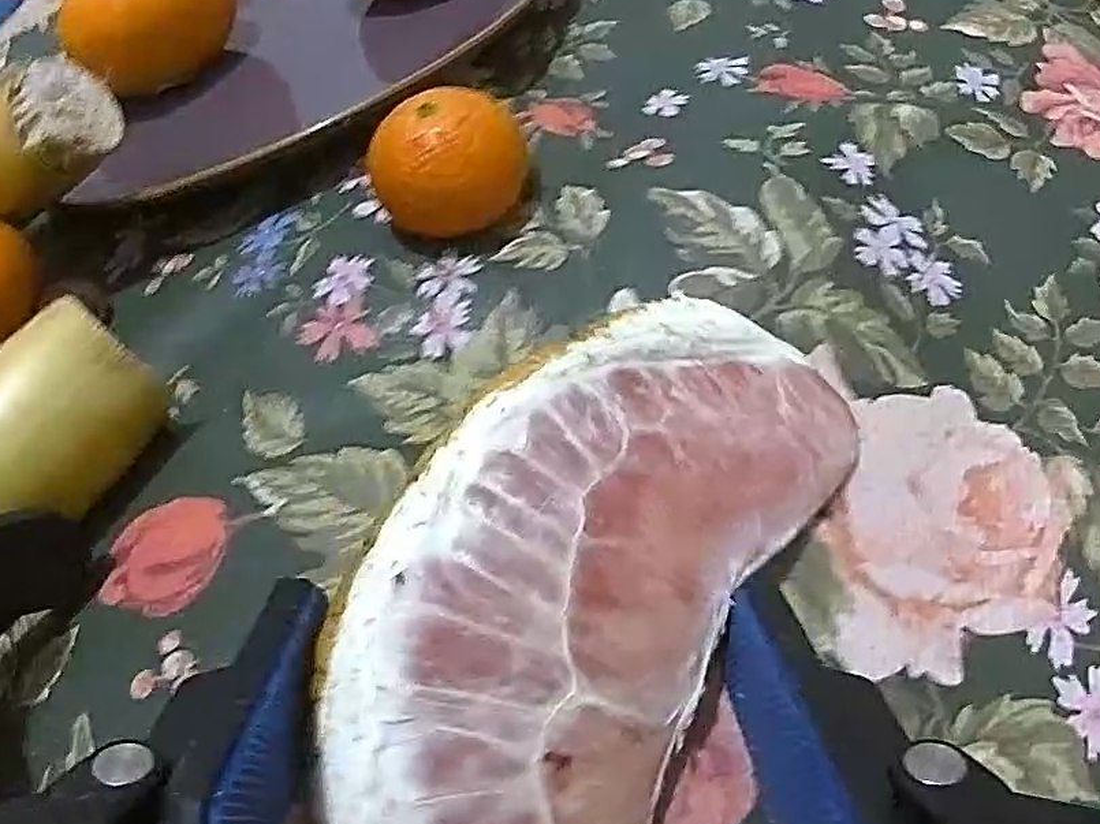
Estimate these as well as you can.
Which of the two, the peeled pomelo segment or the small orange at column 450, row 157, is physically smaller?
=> the small orange
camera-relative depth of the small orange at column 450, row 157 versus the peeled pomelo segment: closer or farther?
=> farther
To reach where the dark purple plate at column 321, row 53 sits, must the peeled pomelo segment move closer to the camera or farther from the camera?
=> farther
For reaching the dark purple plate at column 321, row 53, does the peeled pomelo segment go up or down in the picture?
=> up
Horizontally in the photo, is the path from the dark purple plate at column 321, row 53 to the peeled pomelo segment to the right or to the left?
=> right
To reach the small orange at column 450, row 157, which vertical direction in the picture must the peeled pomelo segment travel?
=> up
